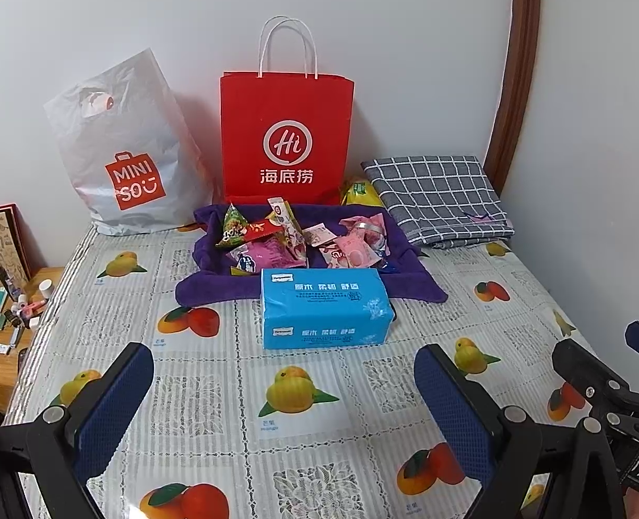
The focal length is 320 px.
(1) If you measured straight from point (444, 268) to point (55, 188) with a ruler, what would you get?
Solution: Around 33.8 inches
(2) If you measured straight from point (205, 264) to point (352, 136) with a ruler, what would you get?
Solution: Around 17.0 inches
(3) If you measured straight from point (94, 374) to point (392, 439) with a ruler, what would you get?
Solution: Around 13.7 inches
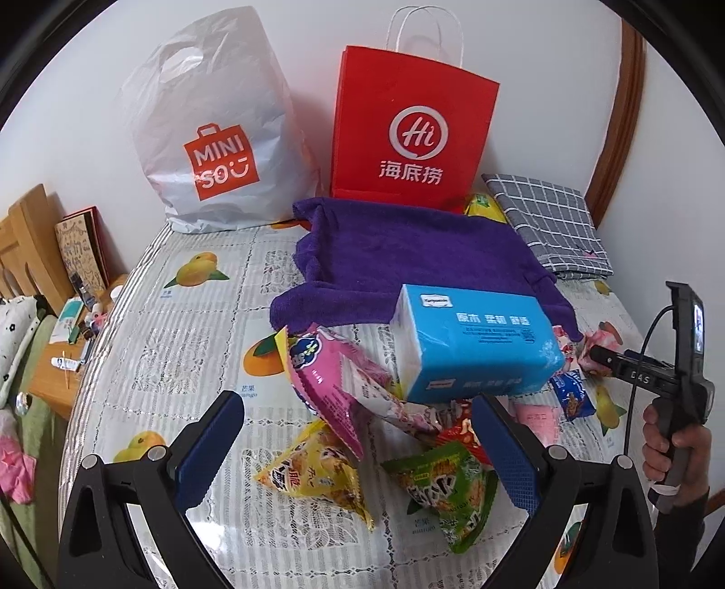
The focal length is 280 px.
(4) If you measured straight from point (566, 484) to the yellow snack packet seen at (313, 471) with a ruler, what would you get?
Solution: Around 4.9 inches
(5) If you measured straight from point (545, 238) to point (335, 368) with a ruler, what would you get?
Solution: Around 18.3 inches
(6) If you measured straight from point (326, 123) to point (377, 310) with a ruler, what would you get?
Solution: Around 13.9 inches
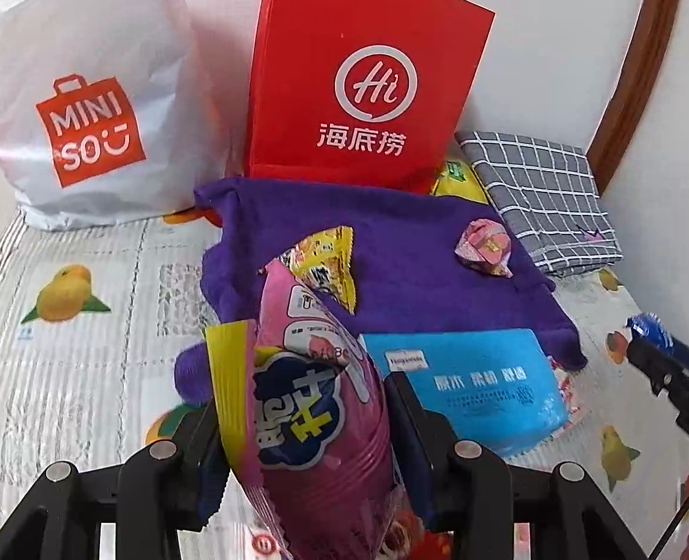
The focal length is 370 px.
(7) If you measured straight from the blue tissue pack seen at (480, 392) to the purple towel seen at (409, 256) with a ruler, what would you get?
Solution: Around 7.8 inches
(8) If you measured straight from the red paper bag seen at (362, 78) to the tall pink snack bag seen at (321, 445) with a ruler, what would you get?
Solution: Around 12.9 inches
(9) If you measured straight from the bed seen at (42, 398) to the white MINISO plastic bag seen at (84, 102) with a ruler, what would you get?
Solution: Around 9.3 inches
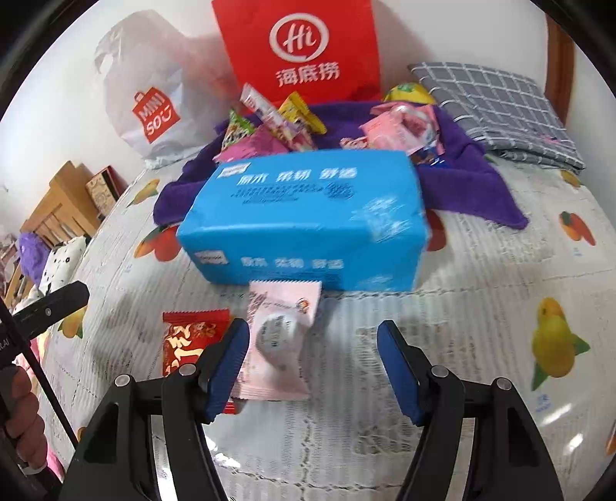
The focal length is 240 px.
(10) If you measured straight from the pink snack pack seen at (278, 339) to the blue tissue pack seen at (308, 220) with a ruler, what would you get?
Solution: Around 2.6 inches
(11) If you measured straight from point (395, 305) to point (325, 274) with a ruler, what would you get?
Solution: Around 2.0 inches
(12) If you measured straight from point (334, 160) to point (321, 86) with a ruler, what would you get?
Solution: Around 9.8 inches
